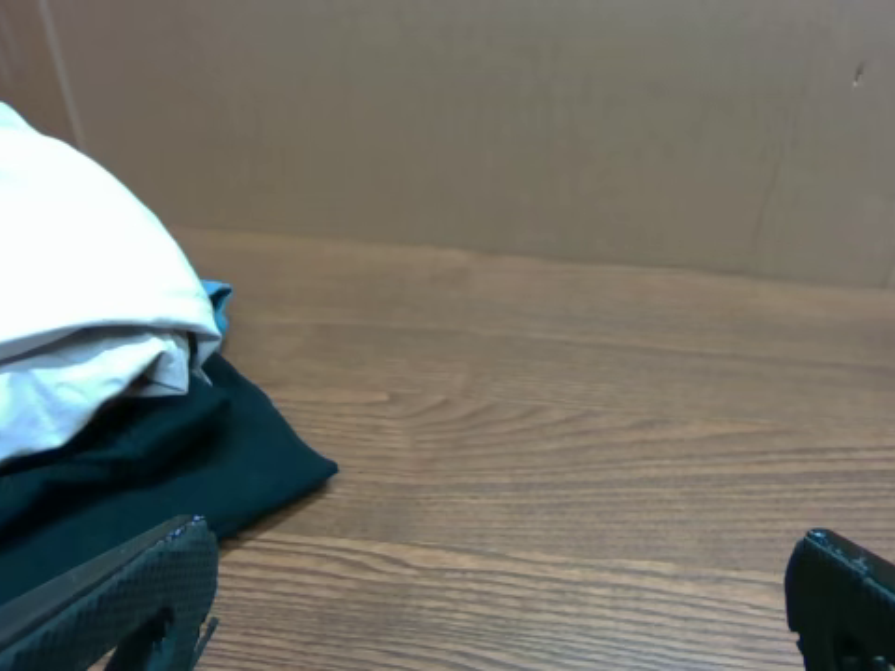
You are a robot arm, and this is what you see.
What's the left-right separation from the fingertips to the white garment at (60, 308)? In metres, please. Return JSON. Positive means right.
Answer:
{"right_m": -0.179}
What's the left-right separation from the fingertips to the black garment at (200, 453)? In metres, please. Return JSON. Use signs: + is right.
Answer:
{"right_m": -0.149}
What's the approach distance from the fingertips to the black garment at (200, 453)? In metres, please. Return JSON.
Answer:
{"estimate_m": 0.166}
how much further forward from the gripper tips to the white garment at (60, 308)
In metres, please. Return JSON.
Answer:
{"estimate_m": 0.149}
